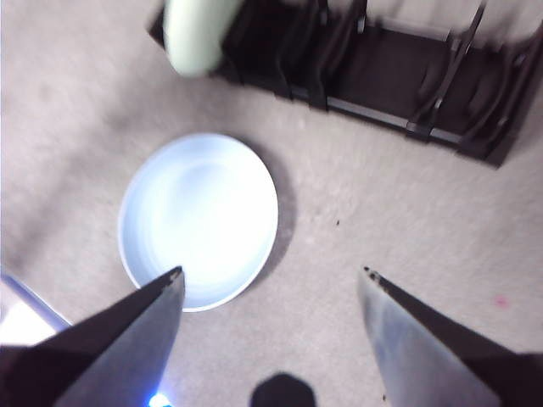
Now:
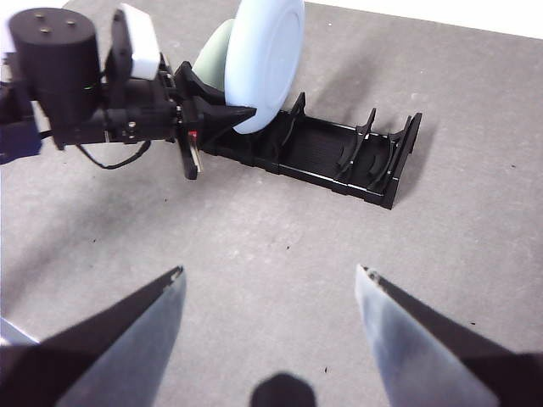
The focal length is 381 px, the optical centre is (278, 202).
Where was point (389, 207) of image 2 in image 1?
[496, 165]
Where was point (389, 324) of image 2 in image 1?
on the gripper
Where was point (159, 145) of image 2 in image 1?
[174, 73]
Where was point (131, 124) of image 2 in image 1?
moved
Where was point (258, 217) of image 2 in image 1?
[298, 177]
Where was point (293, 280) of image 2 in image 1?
[344, 270]
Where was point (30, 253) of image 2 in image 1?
[46, 216]
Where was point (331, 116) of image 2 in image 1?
[410, 13]
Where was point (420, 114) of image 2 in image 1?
out of view
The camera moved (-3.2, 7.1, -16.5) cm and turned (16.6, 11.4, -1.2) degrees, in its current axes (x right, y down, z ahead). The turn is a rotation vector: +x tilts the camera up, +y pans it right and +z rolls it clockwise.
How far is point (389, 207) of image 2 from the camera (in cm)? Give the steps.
Match in image 1: (496, 165)
Lens distortion: small
Without the rotation = (496, 165) rotated by (-16.6, -11.4, 1.2) degrees = (406, 279)
Shift in y = 279 - 207 = 72 px
Pixels from centre = 279 - 202 = 77 px
Depth = (focal length * move down - pixels from centre * move ahead) / shift = (381 * 7.1 - 77 * (-16.5)) / 72 = (2705.1 - (-1270.5)) / 72 = 3975.6 / 72 = 55.2 cm
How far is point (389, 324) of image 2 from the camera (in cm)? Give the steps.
Match in image 1: it moves with the camera, so can't triangulate
Estimated depth ≈ 10.6 cm
